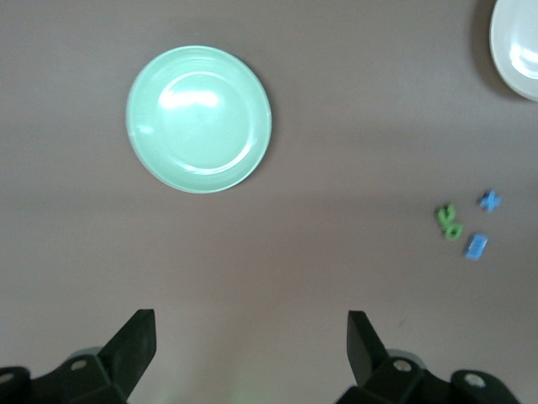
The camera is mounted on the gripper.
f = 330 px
The green plate @ (198,119) is roughly 8 inches across.
The camera is separated from the green plate @ (198,119) by 19 inches.
Looking through the camera, the cream plate @ (520,42) is about 17 inches away.
The Euclidean distance from the green plate @ (198,119) to the cream plate @ (520,42) measures 18 inches.
